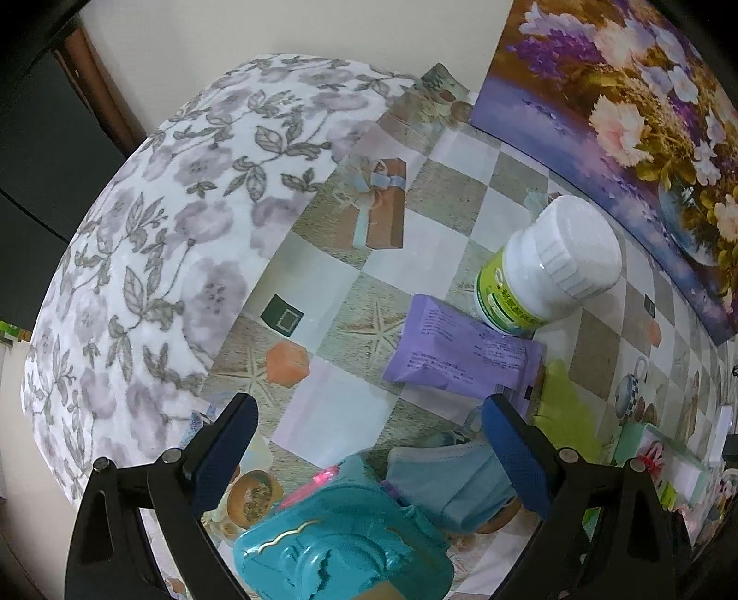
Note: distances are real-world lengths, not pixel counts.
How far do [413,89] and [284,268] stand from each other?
244 millimetres

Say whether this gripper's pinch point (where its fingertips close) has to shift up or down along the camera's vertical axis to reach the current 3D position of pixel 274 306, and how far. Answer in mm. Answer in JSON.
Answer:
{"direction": "up", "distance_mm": 43}

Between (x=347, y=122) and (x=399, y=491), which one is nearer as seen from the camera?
(x=399, y=491)

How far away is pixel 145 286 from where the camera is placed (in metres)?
0.195

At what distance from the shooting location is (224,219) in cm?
21.1

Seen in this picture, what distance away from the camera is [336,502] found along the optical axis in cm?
8.9

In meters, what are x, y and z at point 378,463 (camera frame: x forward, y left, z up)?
(0.170, -0.007, -0.097)

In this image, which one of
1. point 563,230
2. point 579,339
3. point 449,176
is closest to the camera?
point 563,230

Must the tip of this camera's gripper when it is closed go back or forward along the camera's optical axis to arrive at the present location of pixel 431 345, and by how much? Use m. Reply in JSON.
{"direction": "forward", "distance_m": 0.040}

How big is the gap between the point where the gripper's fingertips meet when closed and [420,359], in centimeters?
5.2

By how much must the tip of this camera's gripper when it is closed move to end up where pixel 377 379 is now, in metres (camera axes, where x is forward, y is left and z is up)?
(0.053, -0.007, -0.006)

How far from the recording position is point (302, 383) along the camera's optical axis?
0.594 feet

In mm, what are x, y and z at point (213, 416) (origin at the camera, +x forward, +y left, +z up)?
(170, 109, -69)

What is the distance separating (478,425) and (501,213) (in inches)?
7.00

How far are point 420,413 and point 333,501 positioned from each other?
0.332 ft

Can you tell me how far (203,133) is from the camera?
0.795ft

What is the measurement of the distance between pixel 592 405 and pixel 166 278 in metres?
0.384

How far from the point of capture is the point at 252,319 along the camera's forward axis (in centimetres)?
18.1

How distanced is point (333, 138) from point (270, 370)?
0.726 feet

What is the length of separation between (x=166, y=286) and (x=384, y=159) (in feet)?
0.721

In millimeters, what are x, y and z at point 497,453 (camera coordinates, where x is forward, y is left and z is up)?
(92, -50, -52)

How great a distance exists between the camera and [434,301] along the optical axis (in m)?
0.189

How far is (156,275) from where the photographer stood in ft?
0.649

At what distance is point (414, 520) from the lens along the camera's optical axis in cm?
9.1

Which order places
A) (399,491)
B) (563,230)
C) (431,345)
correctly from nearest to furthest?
1. (563,230)
2. (399,491)
3. (431,345)

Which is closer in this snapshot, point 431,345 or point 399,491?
point 399,491

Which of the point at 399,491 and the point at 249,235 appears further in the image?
the point at 249,235
